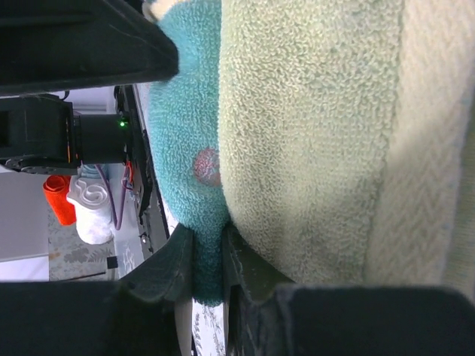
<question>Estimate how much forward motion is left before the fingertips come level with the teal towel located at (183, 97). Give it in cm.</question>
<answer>Approx. 2.6 centimeters.</answer>
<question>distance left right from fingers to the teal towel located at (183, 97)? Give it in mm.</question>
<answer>10 millimeters to the left.</answer>
